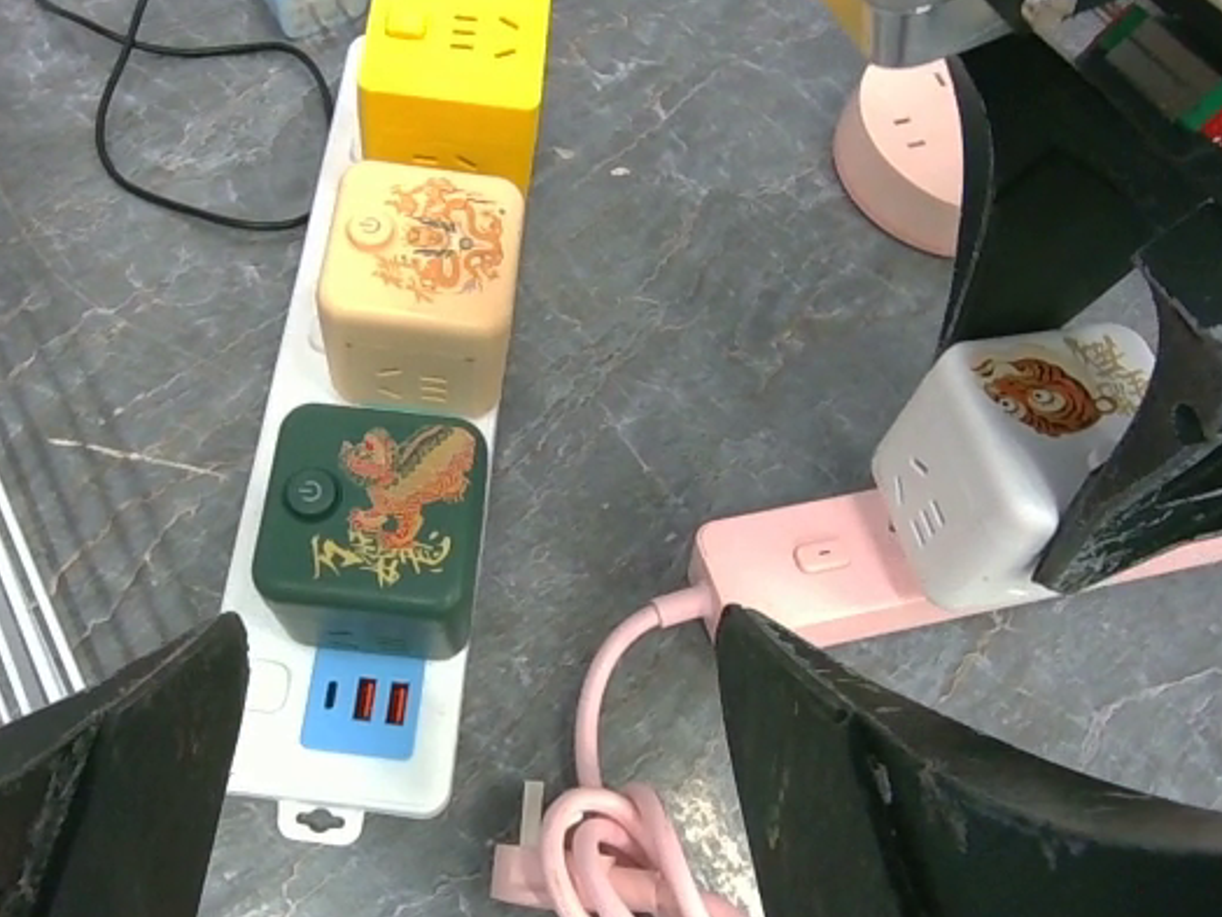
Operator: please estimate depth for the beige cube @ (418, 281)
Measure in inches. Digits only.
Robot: 10.3
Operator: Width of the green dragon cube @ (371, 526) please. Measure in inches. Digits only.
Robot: 2.2
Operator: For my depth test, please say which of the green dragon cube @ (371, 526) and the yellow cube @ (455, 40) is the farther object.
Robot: yellow cube
